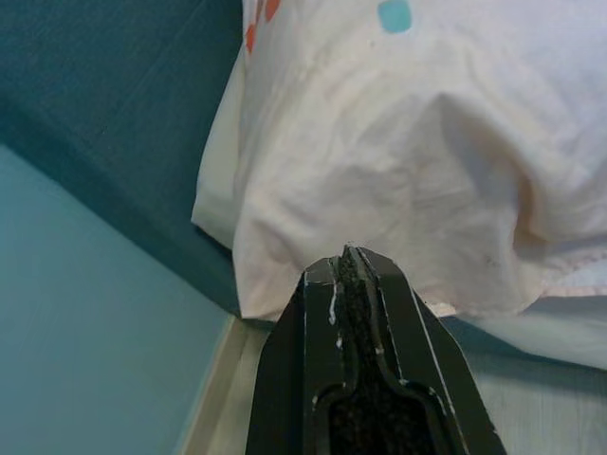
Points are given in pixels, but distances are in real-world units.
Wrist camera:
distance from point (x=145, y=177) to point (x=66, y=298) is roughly 178 mm
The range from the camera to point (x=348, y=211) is 223 mm.
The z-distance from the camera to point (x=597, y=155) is 197 mm.
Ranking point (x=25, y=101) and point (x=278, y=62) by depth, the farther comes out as point (x=25, y=101).
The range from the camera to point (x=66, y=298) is 449 mm.
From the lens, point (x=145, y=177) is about 415 mm away.
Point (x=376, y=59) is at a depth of 206 mm.
